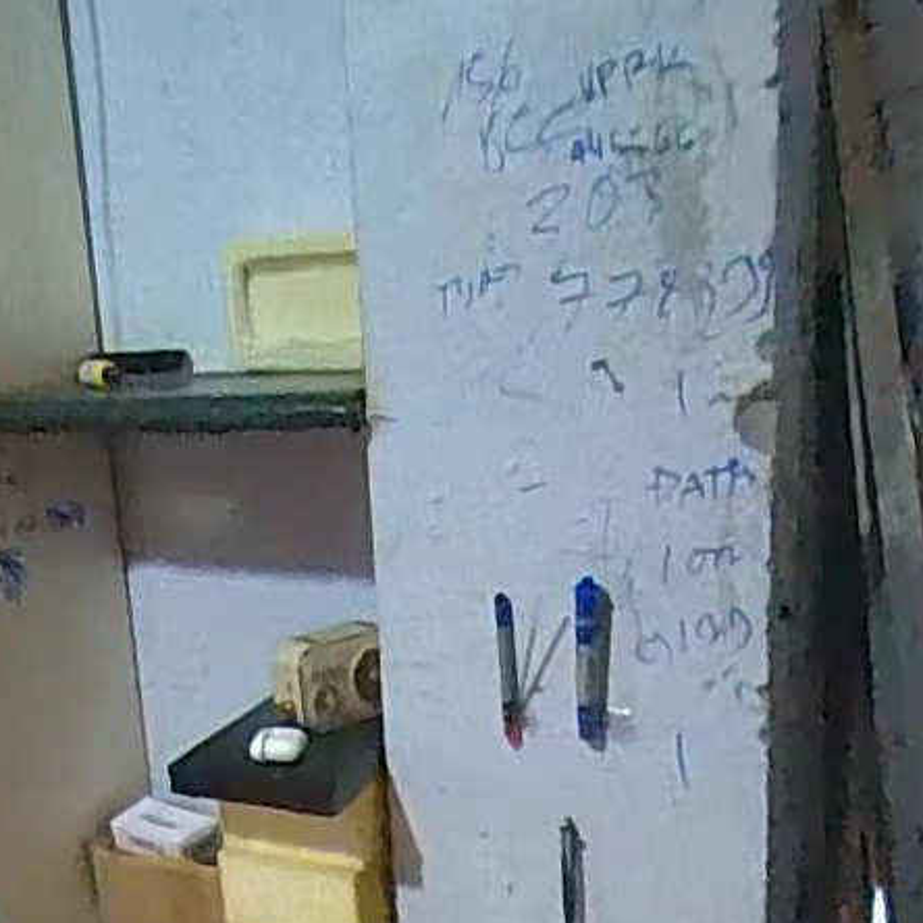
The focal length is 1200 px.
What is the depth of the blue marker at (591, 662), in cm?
94.7
